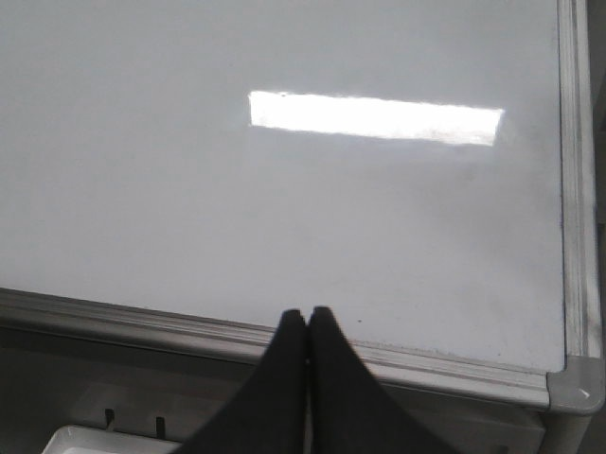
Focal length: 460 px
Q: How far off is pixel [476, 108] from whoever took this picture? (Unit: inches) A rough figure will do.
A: 12 in.
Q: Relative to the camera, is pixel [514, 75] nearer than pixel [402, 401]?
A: no
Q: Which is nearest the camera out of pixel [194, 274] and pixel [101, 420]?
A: Pixel [194, 274] is nearer the lens.
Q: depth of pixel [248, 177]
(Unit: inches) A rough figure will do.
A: Close to 12 in.
